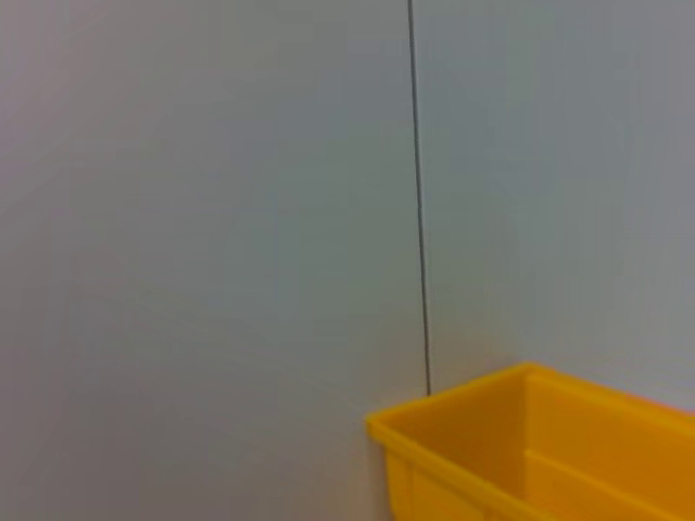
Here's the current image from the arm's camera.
1. What is the range offset of the spot at [692, 333] behind the bin located at [521, 445]? I need it in cm.
14.8
2. The spot at [597, 84] closer than the grey wall located at [218, 217]?
No.
3. Camera distance of the spot at [323, 226]? I need it in cm.
36.9
4. What is the depth value of the spot at [228, 117]? I need it in cm.
33.3
5. How much greater is the camera distance to the spot at [578, 15] than to the spot at [173, 269]? I need it in cm.
15.3
6. Estimate the camera's range to the spot at [569, 264]. I need it in cm.
49.5
7. how far between the bin located at [521, 445] and the grey wall located at [218, 217]
I need it in cm.
26.8
